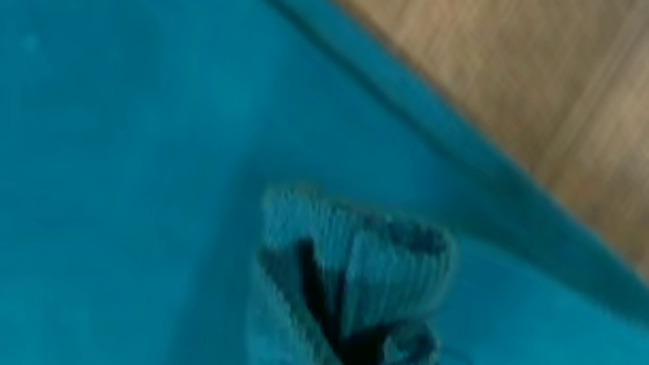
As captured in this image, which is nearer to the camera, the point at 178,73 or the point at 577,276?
the point at 577,276

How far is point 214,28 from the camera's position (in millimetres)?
185

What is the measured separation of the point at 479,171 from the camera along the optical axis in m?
0.167

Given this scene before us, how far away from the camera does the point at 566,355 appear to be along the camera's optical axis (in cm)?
17.0

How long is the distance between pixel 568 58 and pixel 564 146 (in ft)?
0.068

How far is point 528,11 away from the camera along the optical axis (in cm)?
15.6

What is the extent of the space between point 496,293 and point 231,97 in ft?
0.281

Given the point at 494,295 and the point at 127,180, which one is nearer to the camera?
the point at 494,295

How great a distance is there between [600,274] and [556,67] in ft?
0.167

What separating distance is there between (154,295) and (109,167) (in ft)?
0.128

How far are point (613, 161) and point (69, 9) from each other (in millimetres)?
151

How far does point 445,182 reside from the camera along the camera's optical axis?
0.560 ft

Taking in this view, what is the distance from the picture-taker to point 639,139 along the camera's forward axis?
0.505ft

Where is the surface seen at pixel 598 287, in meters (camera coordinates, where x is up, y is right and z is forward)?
(-0.025, 0.066, 0.164)

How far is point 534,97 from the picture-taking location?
0.524ft

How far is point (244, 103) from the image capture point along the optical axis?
186mm

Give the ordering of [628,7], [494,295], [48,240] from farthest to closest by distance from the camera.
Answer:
[48,240], [494,295], [628,7]

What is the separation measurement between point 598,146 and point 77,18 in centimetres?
14.3

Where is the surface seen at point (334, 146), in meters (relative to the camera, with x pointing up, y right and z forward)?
(0.010, 0.003, 0.179)

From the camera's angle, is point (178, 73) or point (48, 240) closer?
point (178, 73)

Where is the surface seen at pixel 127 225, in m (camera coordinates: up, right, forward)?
(-0.012, -0.056, 0.207)

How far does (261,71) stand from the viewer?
0.599ft

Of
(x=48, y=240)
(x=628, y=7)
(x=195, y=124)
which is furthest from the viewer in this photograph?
(x=48, y=240)
